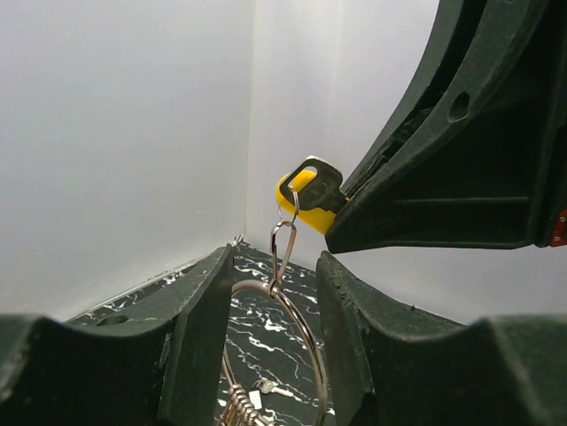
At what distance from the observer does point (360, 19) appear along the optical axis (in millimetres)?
679

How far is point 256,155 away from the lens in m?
0.933

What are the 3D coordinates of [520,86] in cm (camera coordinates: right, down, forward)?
(7.0, -3.7, 9.8)

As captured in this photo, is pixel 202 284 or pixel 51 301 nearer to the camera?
pixel 202 284

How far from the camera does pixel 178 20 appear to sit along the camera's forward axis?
677 millimetres

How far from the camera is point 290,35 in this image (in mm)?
782

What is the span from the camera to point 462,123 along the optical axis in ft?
0.343

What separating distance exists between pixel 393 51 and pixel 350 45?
9.4 cm

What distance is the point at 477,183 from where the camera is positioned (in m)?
0.124

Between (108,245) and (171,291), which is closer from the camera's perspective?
(171,291)

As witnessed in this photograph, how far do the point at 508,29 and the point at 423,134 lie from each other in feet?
0.121

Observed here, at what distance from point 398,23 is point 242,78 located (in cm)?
37.8

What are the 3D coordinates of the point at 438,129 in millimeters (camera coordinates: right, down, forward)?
(52, -28, 110)

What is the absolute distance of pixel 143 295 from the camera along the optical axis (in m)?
0.697

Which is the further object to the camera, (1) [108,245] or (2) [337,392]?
(1) [108,245]

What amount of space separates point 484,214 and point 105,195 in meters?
0.669

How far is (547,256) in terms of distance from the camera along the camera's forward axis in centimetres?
60.2
